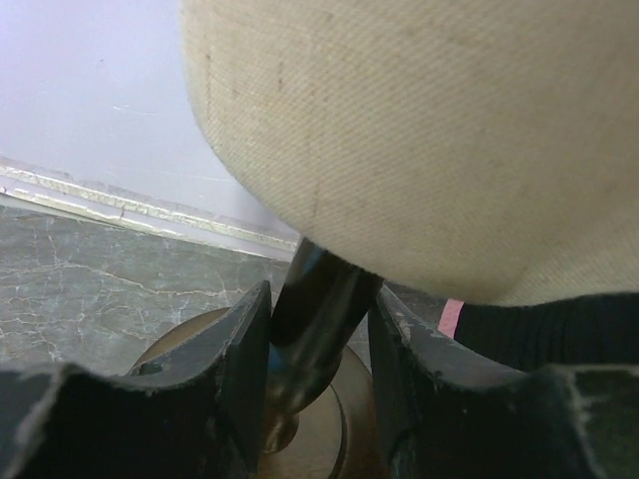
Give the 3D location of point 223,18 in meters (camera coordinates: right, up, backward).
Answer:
(-0.016, 0.036, -0.064)

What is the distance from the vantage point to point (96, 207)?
304 mm

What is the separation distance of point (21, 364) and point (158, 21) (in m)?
0.204

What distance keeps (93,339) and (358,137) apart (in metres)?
0.239

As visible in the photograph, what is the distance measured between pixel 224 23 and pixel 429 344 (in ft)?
0.235

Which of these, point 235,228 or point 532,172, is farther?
point 235,228

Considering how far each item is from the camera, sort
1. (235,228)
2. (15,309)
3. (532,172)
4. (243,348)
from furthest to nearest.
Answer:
(235,228), (15,309), (243,348), (532,172)

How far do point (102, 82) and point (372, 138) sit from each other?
9.66 inches

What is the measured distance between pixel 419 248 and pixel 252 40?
45 mm

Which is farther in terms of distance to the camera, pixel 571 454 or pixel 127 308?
pixel 127 308

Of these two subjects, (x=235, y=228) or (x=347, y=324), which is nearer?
(x=347, y=324)

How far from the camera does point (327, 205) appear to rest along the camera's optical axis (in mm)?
71

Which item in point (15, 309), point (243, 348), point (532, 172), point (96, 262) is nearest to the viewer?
point (532, 172)

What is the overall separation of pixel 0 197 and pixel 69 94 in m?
0.102

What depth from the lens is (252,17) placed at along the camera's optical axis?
0.201 ft

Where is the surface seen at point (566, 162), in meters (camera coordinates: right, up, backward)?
(0.036, 0.011, -0.057)

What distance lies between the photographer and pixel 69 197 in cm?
30.1

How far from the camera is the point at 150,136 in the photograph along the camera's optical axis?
26.7 cm

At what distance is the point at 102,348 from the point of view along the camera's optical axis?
23.7 centimetres

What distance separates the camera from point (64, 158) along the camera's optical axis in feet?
0.935

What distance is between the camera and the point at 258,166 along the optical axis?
0.242 feet

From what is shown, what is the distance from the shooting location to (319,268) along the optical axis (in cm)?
10.1

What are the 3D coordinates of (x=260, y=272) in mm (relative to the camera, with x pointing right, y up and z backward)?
(-46, -26, -310)
